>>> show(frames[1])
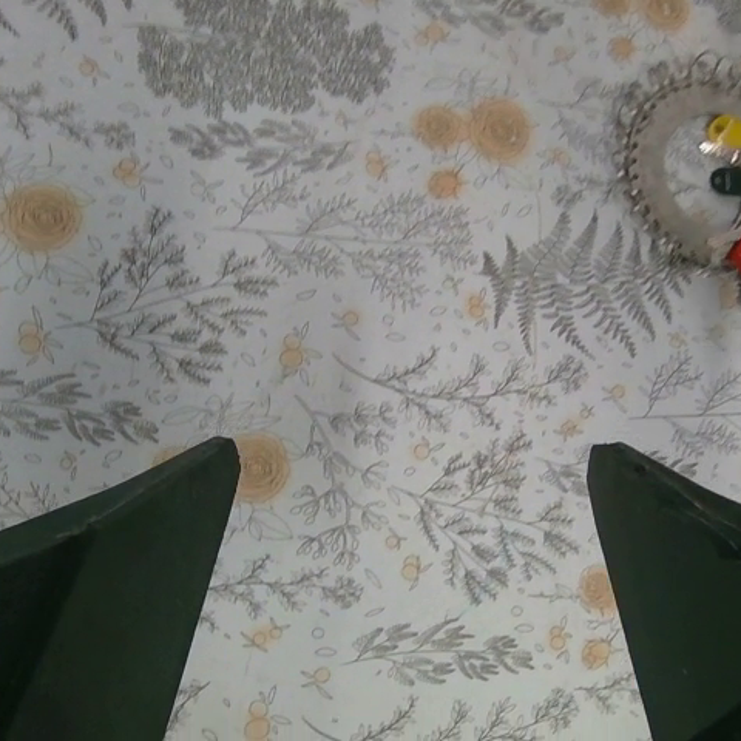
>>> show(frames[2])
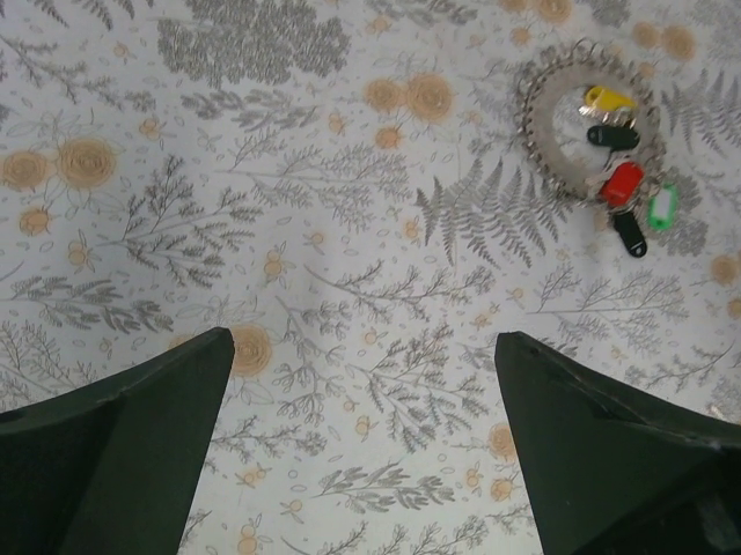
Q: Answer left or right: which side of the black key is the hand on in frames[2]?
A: Left.
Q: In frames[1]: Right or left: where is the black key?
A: Right.
